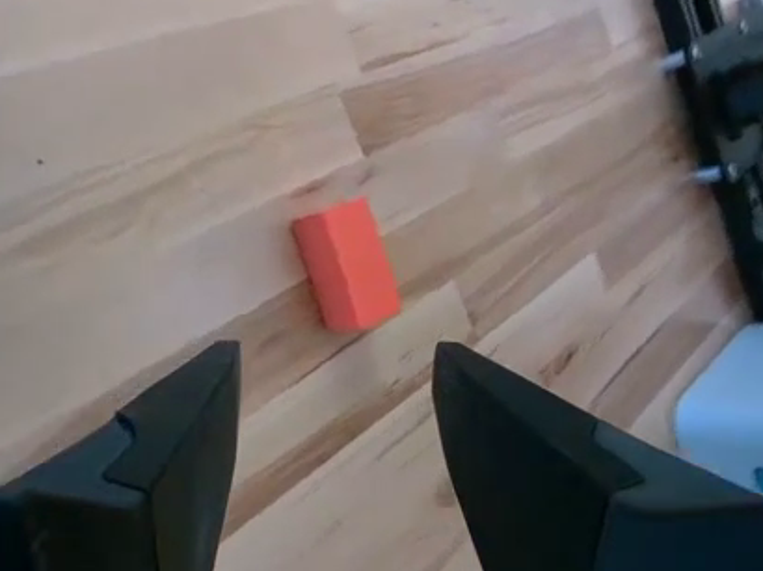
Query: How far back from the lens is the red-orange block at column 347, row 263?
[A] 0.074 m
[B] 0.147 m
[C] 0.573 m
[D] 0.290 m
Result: D
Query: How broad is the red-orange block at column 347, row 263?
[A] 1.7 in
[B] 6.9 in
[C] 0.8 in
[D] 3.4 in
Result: A
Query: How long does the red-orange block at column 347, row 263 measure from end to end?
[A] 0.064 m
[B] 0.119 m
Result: A
